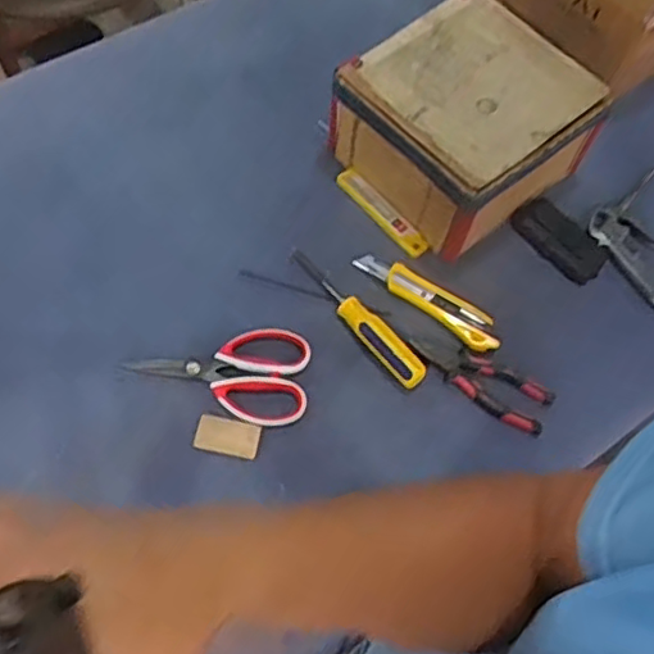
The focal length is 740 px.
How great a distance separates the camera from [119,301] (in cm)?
79.6

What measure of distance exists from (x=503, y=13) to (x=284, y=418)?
52.5 centimetres

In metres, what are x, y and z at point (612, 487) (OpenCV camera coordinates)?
(0.121, 0.068, 0.319)

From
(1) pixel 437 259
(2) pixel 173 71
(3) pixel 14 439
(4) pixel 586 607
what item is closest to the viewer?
(4) pixel 586 607

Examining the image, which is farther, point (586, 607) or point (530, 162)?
point (530, 162)

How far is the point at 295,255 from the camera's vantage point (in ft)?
2.718

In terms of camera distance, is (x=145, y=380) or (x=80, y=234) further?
(x=80, y=234)

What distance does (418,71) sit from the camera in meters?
0.813

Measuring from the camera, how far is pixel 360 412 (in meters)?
0.733

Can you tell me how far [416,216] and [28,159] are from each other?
1.499 feet

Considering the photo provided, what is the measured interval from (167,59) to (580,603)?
0.860 meters

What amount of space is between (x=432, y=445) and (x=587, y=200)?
1.537ft

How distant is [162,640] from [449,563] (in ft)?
0.492

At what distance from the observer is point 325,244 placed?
0.824 meters

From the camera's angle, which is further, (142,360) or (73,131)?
(73,131)

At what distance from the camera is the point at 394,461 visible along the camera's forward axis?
28.19 inches

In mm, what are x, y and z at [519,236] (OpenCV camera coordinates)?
(215, -101, 835)

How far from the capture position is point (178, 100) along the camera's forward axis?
914 mm

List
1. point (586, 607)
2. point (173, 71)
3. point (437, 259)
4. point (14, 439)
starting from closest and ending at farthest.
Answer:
1. point (586, 607)
2. point (14, 439)
3. point (437, 259)
4. point (173, 71)

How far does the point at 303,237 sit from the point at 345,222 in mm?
52

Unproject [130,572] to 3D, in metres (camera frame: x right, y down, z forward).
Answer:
(-0.060, 0.075, 0.224)

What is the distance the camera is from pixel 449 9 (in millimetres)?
849

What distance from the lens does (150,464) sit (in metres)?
0.723
